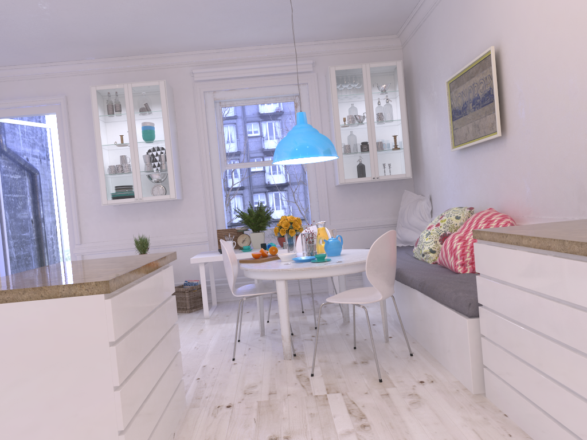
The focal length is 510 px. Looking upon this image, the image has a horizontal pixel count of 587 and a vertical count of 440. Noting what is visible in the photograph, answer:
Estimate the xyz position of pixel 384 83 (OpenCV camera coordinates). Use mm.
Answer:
(1013, -1508, 5632)

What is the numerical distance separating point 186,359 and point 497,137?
2.74m

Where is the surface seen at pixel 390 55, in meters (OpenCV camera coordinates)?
(1.14, -1.95, 6.02)

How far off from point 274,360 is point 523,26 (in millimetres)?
2711

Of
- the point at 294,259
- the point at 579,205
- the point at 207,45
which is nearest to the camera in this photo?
the point at 579,205

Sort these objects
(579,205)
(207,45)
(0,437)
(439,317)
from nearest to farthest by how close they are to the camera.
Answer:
(0,437) → (579,205) → (439,317) → (207,45)

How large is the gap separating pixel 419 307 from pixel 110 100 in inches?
158

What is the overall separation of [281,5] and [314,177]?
2020 millimetres

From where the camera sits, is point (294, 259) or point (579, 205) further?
point (294, 259)

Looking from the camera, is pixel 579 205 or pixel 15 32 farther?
pixel 15 32

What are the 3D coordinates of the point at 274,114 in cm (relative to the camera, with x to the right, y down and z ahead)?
(-23, -128, 614)

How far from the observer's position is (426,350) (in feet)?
11.1

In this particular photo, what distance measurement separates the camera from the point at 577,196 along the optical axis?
2.80 metres

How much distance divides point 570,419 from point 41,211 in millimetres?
6559

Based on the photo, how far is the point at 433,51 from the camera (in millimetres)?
4939

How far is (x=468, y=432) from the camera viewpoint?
219 centimetres

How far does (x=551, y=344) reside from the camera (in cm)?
187

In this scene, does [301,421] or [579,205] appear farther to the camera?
[579,205]

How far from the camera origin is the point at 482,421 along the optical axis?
2282 mm

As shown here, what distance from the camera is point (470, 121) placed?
4036mm

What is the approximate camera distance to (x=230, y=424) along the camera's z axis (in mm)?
2497

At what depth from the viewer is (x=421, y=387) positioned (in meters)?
2.76

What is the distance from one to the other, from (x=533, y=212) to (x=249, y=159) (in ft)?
11.8
